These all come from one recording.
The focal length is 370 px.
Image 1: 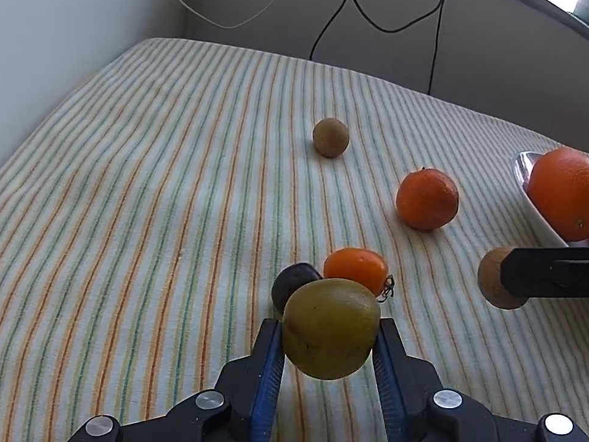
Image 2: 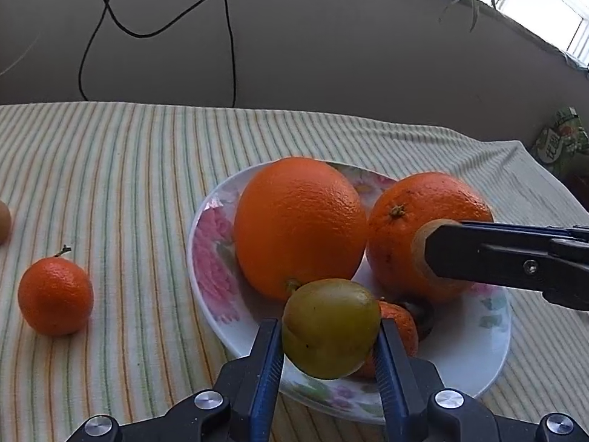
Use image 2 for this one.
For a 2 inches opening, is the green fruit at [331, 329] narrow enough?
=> Yes
